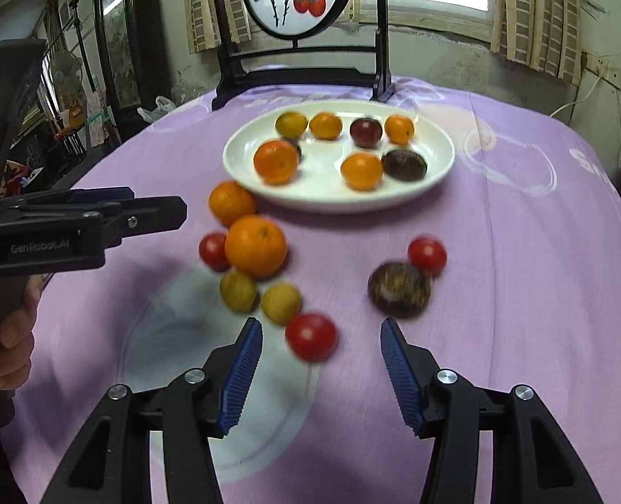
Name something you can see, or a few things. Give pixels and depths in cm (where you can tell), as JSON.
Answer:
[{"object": "white plate", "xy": [441, 169]}, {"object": "dark round fruit", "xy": [399, 288], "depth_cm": 16.4}]

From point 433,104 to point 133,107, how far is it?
5.498 ft

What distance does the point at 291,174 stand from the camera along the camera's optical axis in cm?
25.7

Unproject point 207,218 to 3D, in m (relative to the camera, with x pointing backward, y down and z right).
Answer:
(-0.259, -0.033, -0.102)

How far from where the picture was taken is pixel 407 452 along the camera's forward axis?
114 millimetres

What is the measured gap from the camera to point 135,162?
38.1 cm

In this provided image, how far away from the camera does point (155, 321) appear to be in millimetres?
187

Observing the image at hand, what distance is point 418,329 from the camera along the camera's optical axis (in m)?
0.164

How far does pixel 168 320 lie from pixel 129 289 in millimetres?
63

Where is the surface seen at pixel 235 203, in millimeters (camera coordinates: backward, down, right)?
(-227, -41, -64)

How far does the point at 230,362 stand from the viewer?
85mm

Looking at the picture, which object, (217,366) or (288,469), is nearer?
(217,366)

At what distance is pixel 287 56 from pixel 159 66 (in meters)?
0.810

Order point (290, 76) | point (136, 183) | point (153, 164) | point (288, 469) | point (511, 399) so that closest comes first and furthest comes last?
point (511, 399) → point (288, 469) → point (136, 183) → point (153, 164) → point (290, 76)

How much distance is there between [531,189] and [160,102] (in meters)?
1.354

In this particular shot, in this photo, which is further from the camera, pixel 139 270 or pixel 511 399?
pixel 139 270

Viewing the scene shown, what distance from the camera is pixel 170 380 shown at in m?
0.154

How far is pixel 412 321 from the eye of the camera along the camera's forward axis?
0.553 feet
